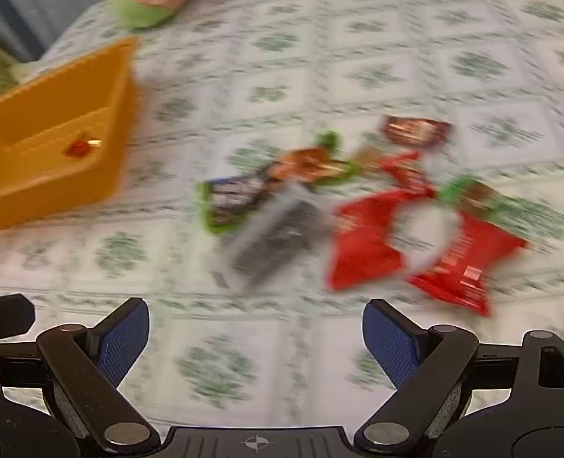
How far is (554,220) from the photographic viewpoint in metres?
0.25

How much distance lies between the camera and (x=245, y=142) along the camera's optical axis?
0.37 meters

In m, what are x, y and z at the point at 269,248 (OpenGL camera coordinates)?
(-0.008, -0.012, -0.277)

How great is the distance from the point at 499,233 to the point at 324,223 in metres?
0.11

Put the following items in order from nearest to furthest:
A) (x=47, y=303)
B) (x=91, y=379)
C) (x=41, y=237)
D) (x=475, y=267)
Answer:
(x=91, y=379) → (x=475, y=267) → (x=47, y=303) → (x=41, y=237)

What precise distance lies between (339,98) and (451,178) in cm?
13.3

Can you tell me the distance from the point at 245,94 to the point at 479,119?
0.22m

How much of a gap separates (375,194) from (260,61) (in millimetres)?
222

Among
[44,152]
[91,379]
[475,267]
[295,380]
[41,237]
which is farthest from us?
[44,152]

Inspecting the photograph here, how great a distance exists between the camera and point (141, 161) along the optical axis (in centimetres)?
40.1

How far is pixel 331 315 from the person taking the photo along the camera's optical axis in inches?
10.15

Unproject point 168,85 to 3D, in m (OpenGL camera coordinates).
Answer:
(-0.127, 0.160, -0.466)

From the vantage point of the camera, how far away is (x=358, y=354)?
0.24 metres

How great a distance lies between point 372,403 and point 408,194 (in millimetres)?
132

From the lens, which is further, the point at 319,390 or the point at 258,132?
the point at 258,132

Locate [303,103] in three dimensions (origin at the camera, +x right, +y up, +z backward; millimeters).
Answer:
(20, 112, -384)

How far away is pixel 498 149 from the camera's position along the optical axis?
295mm

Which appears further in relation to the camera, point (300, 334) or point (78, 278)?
point (78, 278)

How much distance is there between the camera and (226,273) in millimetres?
278

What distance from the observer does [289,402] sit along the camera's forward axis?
0.23 m

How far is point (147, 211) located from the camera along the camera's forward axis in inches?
14.02

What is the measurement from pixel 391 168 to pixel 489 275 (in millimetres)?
98
